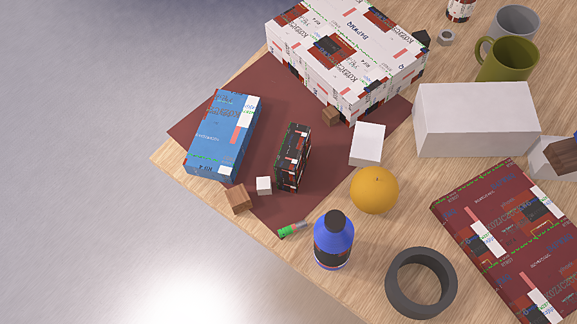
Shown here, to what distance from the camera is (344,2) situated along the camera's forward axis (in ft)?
3.055

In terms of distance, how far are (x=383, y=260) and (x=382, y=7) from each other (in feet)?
1.891

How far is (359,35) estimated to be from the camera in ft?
2.912

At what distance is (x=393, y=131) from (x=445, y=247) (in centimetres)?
23.6

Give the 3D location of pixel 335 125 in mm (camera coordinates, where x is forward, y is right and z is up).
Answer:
(883, 89, 71)

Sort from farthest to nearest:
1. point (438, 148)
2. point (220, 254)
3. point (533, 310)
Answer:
1. point (220, 254)
2. point (438, 148)
3. point (533, 310)

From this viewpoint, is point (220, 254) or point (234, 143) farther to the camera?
point (220, 254)

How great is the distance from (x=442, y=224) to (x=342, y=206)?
17.0 cm

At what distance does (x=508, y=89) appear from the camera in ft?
2.624

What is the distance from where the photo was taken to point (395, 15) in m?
1.015

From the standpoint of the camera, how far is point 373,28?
894 mm

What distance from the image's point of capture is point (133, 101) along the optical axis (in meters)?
1.735

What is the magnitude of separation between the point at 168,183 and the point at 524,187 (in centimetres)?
112.0

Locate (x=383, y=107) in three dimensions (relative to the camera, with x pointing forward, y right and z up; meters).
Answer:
(0.896, 0.184, 0.105)

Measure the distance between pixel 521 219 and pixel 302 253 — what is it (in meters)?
0.359

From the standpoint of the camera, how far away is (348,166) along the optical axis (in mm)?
839

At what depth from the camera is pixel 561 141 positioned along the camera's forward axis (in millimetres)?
749

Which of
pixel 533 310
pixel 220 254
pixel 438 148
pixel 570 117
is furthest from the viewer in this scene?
pixel 220 254

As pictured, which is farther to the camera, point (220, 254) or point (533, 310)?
point (220, 254)

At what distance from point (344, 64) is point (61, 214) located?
3.737 feet

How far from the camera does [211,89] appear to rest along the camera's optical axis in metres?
1.744

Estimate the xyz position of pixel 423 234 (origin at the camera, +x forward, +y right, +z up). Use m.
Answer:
(0.772, 0.225, -0.121)
